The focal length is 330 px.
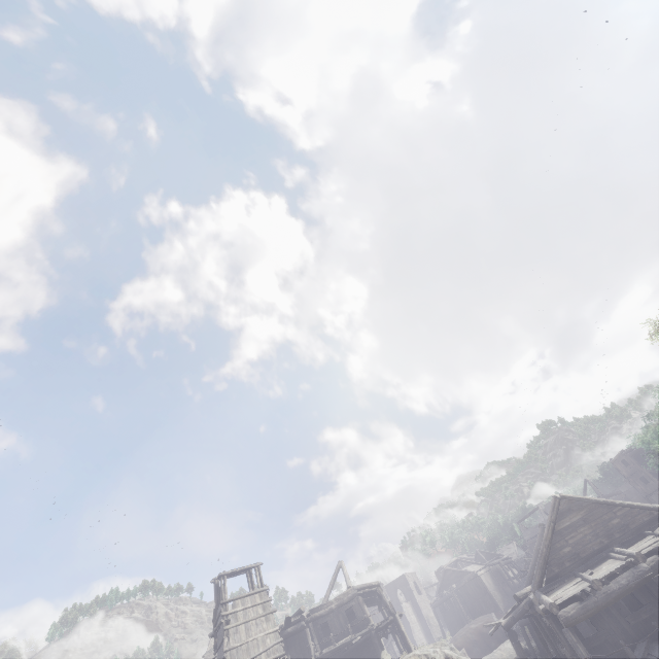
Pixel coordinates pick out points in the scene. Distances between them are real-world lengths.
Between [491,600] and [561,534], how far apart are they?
46.8m

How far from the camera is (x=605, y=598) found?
14.5 metres

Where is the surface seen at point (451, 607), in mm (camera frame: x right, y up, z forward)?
(20286, -46136, 54781)

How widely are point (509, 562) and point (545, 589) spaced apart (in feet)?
176

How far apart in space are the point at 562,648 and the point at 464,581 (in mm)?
47142

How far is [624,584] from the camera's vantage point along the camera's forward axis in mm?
14484

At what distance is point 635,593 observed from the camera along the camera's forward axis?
51.1ft

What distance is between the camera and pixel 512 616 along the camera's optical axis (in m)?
19.7

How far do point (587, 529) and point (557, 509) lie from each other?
1.48 metres

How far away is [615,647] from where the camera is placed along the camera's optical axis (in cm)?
1484

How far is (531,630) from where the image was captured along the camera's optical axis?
1248 inches

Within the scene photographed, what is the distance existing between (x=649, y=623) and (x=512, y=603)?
162 feet

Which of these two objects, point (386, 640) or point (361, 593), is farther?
point (386, 640)

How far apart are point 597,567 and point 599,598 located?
2124 millimetres

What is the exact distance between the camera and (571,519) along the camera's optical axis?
1836cm

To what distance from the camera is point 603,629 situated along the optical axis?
1531cm

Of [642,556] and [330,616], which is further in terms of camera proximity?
[330,616]

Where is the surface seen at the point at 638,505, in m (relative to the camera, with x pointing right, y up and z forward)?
(16.59, -9.42, 17.67)

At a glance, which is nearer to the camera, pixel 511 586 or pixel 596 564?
pixel 596 564

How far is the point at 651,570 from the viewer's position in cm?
1439

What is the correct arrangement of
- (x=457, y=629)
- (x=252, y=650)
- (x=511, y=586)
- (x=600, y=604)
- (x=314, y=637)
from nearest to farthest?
(x=600, y=604), (x=252, y=650), (x=314, y=637), (x=457, y=629), (x=511, y=586)

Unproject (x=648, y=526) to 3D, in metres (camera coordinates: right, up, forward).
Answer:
(16.53, -10.23, 17.09)

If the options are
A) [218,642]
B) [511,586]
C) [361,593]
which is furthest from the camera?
[511,586]
